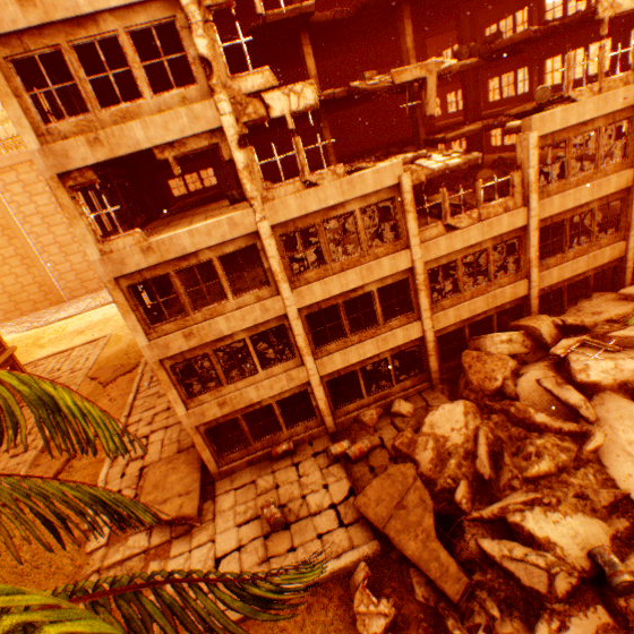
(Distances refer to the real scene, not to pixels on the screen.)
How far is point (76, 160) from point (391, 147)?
16.9m

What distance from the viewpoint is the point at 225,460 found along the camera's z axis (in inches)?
569

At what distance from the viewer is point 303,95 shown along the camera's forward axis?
10.8 metres

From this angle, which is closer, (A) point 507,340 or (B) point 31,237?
(A) point 507,340

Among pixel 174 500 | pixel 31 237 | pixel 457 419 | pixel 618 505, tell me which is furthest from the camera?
pixel 31 237

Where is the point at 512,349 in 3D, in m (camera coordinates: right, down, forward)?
(7.54, 1.26, 13.98)

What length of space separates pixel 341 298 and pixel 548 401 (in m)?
7.98

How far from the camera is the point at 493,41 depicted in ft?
57.1

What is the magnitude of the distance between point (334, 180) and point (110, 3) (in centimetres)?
699

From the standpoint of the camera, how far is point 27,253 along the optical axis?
4824cm

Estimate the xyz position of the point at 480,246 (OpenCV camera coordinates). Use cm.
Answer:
(636, -273, 1417)

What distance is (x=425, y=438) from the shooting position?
42.0 ft

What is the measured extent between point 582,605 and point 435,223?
1144 cm

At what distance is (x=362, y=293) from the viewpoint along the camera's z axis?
13.5 meters

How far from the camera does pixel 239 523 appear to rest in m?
12.4

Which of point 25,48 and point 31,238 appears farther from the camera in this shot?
point 31,238

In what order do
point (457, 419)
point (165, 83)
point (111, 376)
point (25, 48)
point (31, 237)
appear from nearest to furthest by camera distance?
point (25, 48)
point (457, 419)
point (165, 83)
point (111, 376)
point (31, 237)

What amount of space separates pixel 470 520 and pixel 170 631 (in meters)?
9.93

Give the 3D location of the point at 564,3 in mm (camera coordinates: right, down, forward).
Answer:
(13251, -16742, 19890)

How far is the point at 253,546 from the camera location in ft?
37.4

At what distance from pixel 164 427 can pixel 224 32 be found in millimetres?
22874

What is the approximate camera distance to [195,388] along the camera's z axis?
14632 mm

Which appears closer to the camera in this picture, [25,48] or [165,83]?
[25,48]
